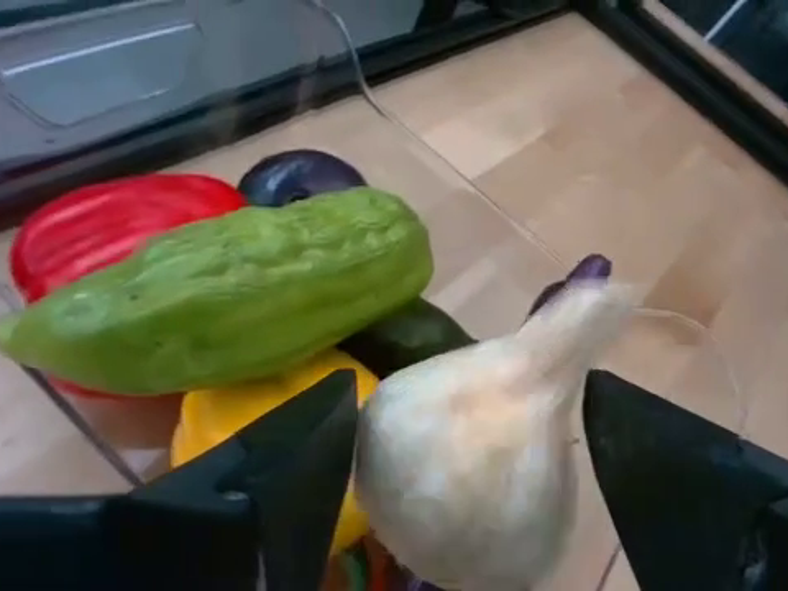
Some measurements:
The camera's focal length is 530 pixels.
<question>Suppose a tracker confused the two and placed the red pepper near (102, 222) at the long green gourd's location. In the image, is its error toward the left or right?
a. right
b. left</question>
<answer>a</answer>
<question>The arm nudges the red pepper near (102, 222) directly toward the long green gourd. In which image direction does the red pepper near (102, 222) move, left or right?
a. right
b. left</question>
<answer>a</answer>
